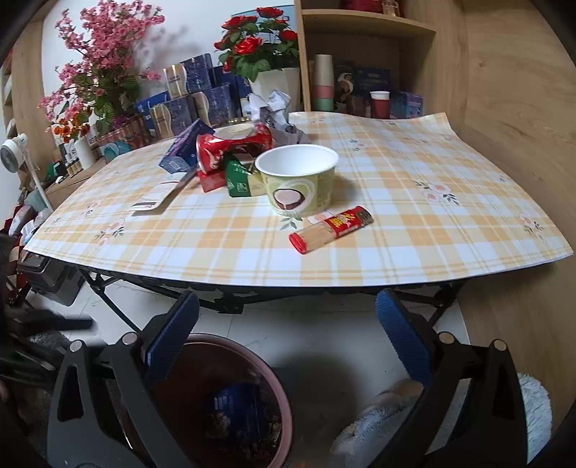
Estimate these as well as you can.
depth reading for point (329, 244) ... 8in
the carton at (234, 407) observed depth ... 13in
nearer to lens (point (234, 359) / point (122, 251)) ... Point (122, 251)
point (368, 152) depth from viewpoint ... 14in
